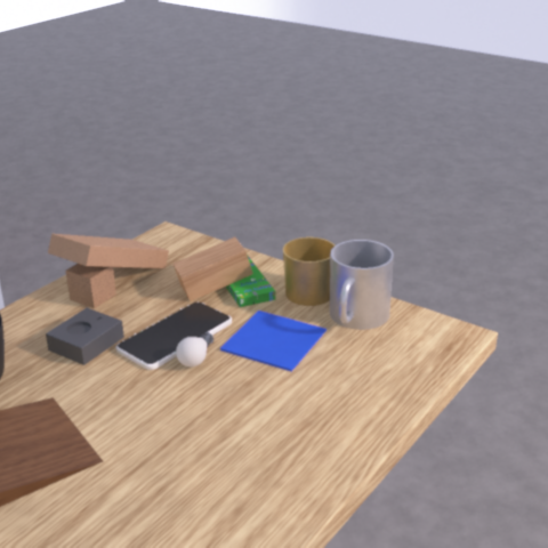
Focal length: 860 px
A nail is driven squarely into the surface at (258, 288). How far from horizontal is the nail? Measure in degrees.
89 degrees
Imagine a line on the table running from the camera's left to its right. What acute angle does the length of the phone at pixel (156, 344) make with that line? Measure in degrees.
48 degrees
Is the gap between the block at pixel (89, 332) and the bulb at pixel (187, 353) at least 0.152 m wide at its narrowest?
No
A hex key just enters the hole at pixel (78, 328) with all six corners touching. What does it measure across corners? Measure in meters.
0.032 m
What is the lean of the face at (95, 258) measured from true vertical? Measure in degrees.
0 degrees
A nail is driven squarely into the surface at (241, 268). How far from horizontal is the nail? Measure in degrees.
0 degrees
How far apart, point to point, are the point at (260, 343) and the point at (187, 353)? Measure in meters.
0.108 m
